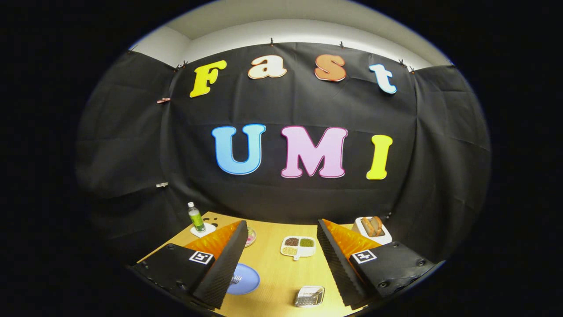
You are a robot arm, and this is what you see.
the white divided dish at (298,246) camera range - 57 centimeters.
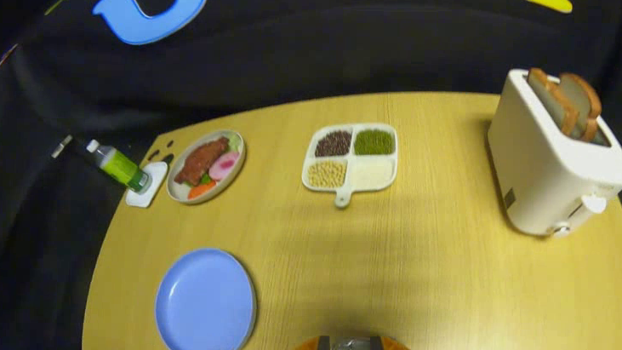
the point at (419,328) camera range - 26 centimeters.
